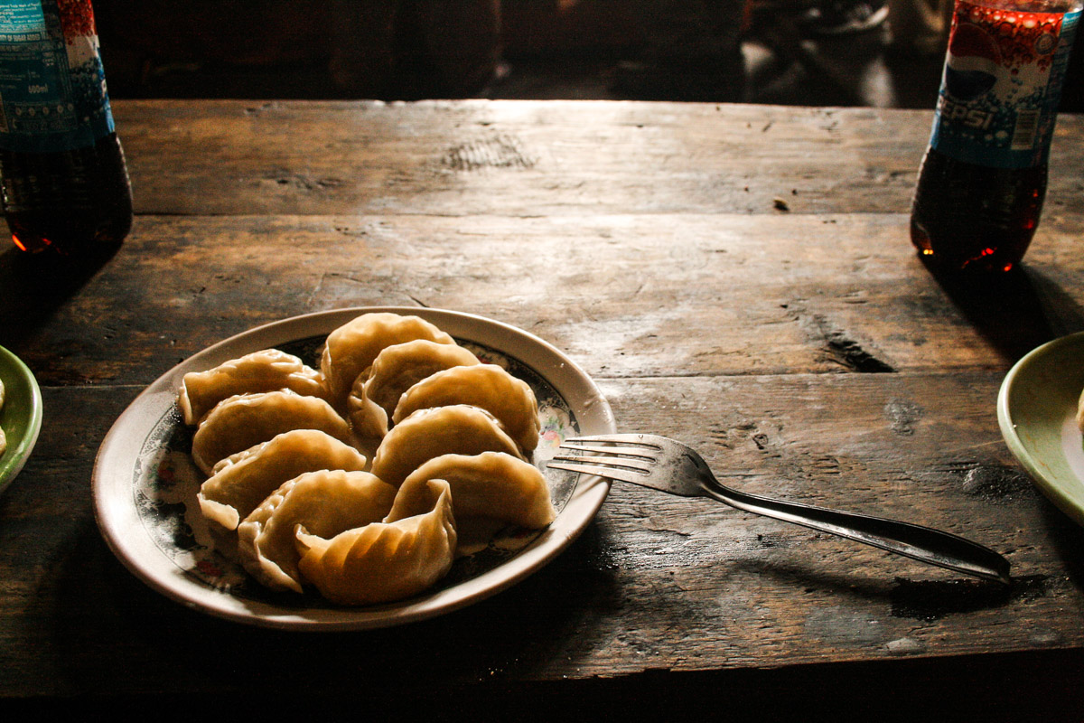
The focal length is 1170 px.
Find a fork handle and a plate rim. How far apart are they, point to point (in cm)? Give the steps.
Fork handle: at (878, 534), depth ~ 49.7 cm
Plate rim: at (359, 615), depth ~ 44.5 cm
Offset across the image ~ 21.3 cm
Depth offset = 49.7 - 44.5 = 5.2 cm
Distance = sqrt(offset across the image**2 + depth offset**2) = sqrt(21.3**2 + 5.2**2) = 21.9 cm
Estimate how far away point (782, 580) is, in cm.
50.1
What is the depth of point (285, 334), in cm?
61.4
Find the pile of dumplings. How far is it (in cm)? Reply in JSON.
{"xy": [363, 458], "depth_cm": 51.5}
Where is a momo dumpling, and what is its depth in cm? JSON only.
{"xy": [270, 473], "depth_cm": 50.0}
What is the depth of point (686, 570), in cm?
50.7
